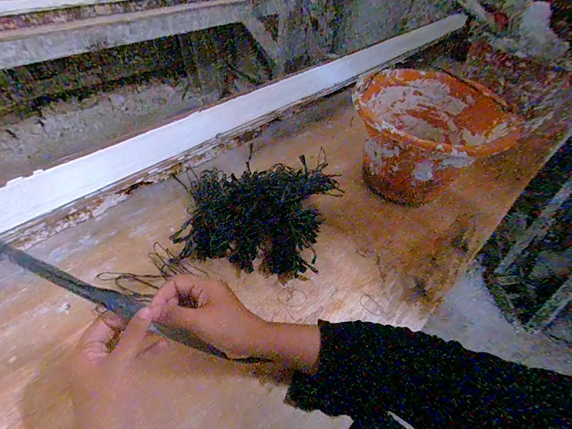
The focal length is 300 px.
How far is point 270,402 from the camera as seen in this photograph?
0.341 metres

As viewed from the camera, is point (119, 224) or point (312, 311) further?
point (119, 224)

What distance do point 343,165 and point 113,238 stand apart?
42.3 centimetres

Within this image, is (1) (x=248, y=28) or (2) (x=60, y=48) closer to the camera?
(2) (x=60, y=48)

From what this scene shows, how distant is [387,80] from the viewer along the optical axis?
1.832 feet

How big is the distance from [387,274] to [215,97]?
2193mm

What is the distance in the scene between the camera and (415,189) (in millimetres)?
502

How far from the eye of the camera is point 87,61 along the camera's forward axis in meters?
1.921

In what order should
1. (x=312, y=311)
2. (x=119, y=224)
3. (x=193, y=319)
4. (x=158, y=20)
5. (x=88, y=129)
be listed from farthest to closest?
(x=88, y=129)
(x=158, y=20)
(x=119, y=224)
(x=312, y=311)
(x=193, y=319)

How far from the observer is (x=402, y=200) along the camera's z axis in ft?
1.759

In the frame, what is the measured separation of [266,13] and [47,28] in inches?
40.47

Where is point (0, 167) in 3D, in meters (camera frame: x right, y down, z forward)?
(-1.647, -0.268, 1.746)

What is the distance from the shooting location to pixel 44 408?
320mm

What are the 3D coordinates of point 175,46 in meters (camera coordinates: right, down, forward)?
(-0.751, -1.139, 2.051)

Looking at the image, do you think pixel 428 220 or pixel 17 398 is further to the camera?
pixel 428 220

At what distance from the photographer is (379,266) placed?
0.472 meters

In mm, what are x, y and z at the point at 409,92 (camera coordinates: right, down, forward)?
(238, -234, 581)

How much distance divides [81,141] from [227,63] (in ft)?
3.633

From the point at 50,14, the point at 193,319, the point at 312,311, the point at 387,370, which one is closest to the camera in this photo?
the point at 193,319

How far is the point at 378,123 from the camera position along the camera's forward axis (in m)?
0.438

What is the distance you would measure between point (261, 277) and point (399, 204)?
285 mm

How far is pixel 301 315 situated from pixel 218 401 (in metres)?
0.140

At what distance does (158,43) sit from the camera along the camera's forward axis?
2.039m
